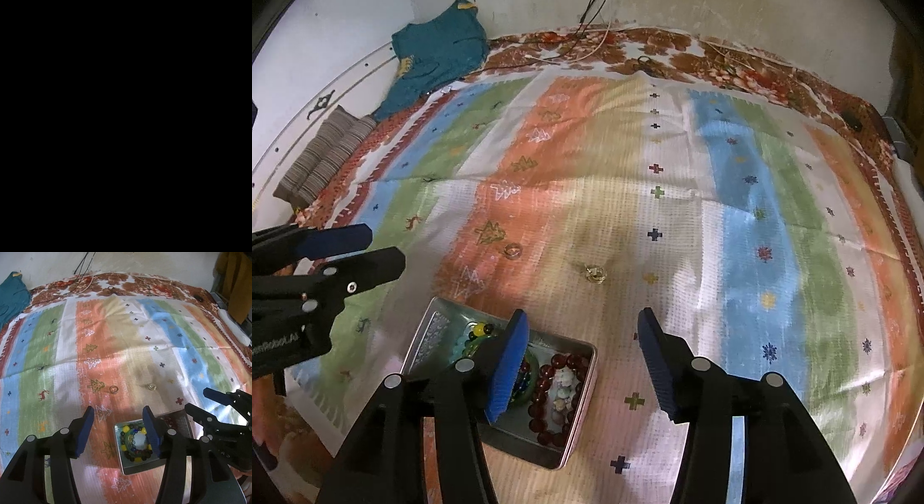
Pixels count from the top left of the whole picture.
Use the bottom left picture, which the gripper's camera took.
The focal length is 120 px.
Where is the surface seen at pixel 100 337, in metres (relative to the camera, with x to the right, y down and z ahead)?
(-0.079, -0.127, 0.354)

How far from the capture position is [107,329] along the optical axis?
1.240 feet

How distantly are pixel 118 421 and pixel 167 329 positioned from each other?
0.384 meters

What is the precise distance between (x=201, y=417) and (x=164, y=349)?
270 millimetres

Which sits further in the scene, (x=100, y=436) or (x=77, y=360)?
(x=77, y=360)

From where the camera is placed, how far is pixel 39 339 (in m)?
0.320

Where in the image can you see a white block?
[232,325]

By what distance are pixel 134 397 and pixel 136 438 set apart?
0.096 metres

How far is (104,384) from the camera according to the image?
282 millimetres

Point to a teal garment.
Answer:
(5,306)

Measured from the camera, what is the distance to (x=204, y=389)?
0.572 feet

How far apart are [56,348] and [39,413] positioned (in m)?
0.201

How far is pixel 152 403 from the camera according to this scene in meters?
0.273

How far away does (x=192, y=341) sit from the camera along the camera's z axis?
0.420m

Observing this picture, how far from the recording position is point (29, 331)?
338 mm

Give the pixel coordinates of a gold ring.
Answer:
[150, 386]

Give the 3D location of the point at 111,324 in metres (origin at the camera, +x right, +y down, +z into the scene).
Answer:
(-0.048, -0.191, 0.394)

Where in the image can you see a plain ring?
(113, 390)

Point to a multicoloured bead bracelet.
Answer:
(125,449)

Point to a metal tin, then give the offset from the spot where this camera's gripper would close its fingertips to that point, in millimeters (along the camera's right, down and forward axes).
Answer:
(121, 465), offset (5, 95, 14)

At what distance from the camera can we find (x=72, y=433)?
72mm

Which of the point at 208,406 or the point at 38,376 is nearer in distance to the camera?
the point at 38,376
